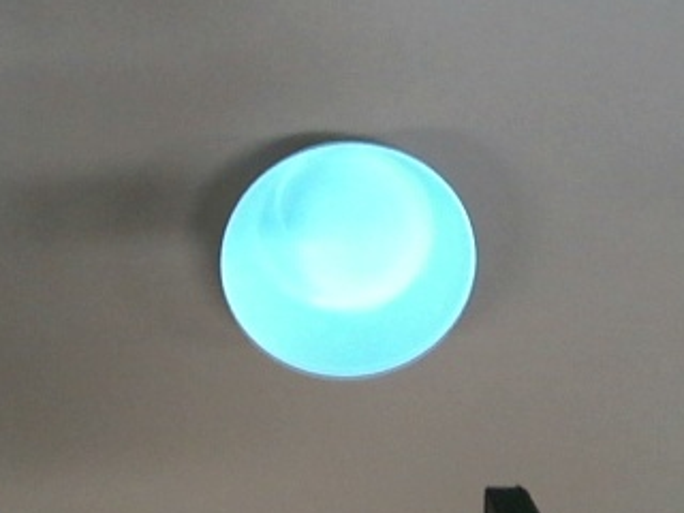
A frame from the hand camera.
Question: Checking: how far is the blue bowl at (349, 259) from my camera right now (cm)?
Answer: I'd say 42.8 cm.

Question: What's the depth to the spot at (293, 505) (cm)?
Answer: It's 49.1 cm away.

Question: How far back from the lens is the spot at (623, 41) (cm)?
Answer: The camera is 39.4 cm from the spot at (623, 41).

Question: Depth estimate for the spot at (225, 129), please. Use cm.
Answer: Estimated at 40.0 cm.

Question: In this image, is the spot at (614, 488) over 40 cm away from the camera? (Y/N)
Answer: Y

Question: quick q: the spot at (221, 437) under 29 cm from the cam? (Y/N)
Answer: N

